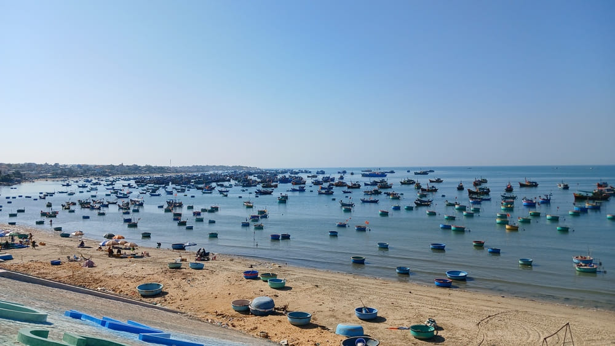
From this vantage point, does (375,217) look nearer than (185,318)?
No

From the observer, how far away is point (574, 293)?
2834 cm

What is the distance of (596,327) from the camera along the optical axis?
20.7 meters

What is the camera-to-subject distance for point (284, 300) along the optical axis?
24.0 m

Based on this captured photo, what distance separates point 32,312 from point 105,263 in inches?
1050

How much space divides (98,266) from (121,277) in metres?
4.77

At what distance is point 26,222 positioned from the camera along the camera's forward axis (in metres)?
67.5

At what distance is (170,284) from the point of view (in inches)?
1046

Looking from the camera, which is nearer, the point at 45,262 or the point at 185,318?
the point at 185,318

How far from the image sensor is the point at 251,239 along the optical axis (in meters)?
51.6

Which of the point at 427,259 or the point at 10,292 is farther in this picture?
the point at 427,259

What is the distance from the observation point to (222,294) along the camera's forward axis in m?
24.8

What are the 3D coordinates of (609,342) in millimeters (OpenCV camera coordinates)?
(14445, 8128, 18625)

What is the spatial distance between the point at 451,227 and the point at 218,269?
122 feet

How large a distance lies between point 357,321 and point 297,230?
37.7 m

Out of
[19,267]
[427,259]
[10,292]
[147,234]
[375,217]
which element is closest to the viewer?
[10,292]

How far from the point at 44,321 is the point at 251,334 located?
1063 centimetres

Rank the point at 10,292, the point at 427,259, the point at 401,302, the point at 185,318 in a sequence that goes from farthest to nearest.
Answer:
1. the point at 427,259
2. the point at 401,302
3. the point at 185,318
4. the point at 10,292

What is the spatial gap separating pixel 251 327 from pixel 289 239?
32.5 meters

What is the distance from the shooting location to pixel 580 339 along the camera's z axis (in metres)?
19.1

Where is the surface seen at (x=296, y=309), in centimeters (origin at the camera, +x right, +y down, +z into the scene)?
(-65, 784, 2234)

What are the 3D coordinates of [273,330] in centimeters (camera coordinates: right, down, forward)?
(-158, 744, 1839)

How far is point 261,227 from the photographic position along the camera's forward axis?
195 ft
